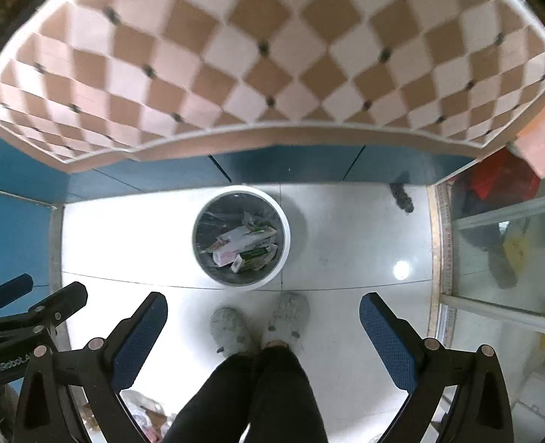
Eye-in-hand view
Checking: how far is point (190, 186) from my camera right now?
29.0 inches
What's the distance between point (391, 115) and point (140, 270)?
36.2 inches
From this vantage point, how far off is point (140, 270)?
31.1 inches
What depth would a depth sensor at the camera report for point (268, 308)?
29.2 inches
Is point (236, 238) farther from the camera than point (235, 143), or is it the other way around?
point (236, 238)
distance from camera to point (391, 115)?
9.6 inches
